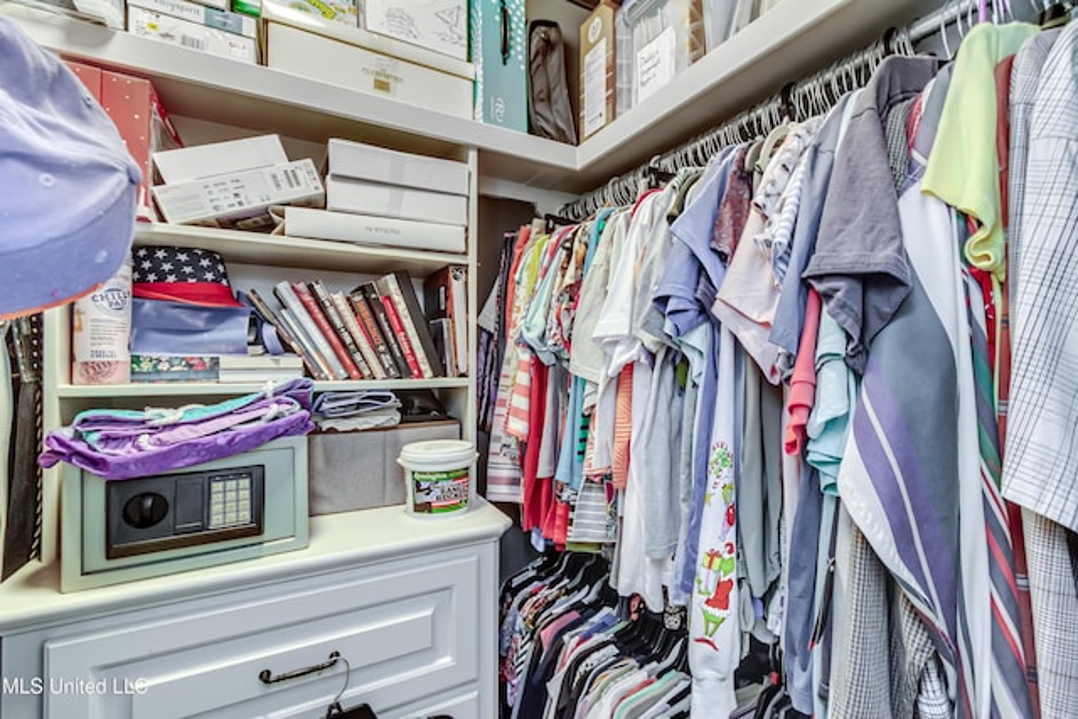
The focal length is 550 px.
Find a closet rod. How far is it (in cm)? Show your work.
Pixel: (743, 123)
Opposite edges: (558, 214), (908, 42)
Size in pixels = √((908 − 558)² + (214 − 42)²) = 390 px
Physical size ≈ 72.2 cm
Distance from the camera = focal length × physical size / size in pixels = 550 × 72.2 / 390 = 101.8 cm
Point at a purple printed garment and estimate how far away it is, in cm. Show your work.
Pixel: (177, 433)
Opposite edges: (39, 457), (309, 410)
Size in pixels = √((309 − 39)² + (457 − 410)²) = 274 px
Physical size ≈ 47.6 cm
Distance from the camera = focal length × physical size / size in pixels = 550 × 47.6 / 274 = 95.5 cm
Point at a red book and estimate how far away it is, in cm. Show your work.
Pixel: (325, 329)
Opposite edges: (295, 283), (357, 378)
Size in pixels = √((357 − 295)² + (378 − 283)²) = 113 px
Physical size ≈ 25.4 cm
Distance from the camera = focal length × physical size / size in pixels = 550 × 25.4 / 113 = 123.6 cm
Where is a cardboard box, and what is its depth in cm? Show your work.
Pixel: (373, 229)
Opposite edges: (285, 219), (465, 243)
Size in pixels = √((465 − 285)² + (243 − 219)²) = 182 px
Physical size ≈ 40.0 cm
Distance from the camera = focal length × physical size / size in pixels = 550 × 40.0 / 182 = 120.9 cm
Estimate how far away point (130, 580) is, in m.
0.93
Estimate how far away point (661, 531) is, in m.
0.92
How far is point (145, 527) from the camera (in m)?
0.94
